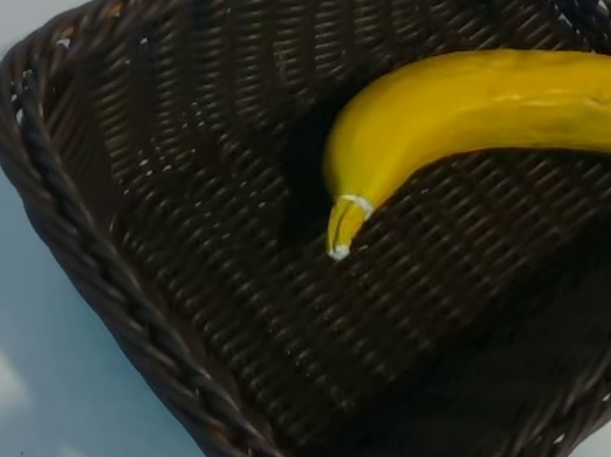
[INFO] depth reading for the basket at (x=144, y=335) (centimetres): 18.0
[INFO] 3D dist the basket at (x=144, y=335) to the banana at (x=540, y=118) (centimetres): 12.7
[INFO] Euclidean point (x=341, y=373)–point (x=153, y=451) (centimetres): 5.5
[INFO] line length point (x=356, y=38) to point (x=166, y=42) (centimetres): 6.8
